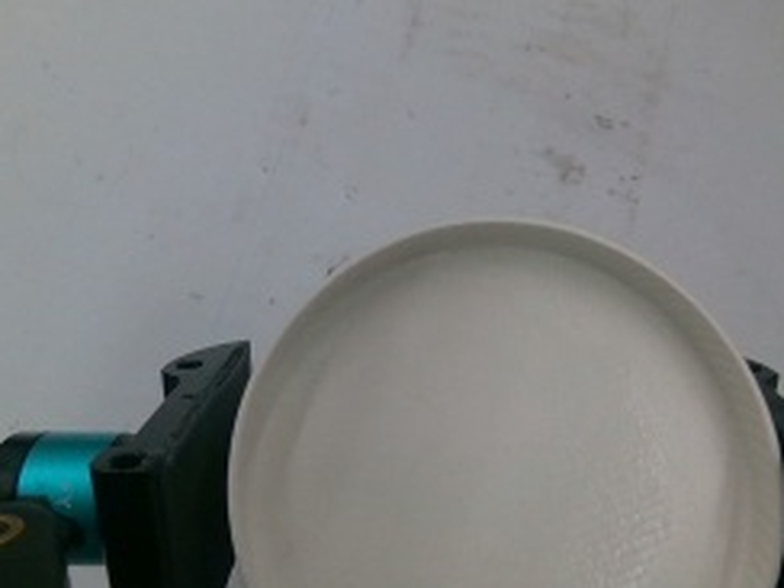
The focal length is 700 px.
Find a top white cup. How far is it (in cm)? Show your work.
Position in the image: (506, 490)
Edge pixels: (232, 496), (782, 496)
Apparent size = 782 − 232 = 550 px
Actual size ≈ 6.4 cm
Distance = focal length × actual size / apparent size = 700 × 6.4 / 550 = 8.1 cm
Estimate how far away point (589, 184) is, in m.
0.311
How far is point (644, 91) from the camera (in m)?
0.325
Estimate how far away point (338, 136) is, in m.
0.309
